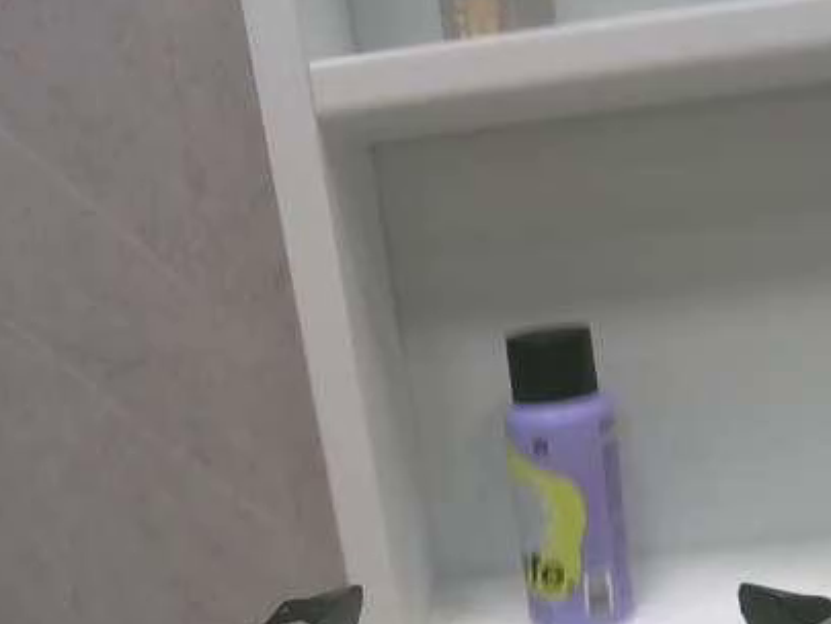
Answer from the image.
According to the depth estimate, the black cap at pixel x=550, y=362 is 301 mm from the camera.
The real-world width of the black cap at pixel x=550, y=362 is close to 33 mm.
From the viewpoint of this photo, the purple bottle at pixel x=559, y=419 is 301 mm away.
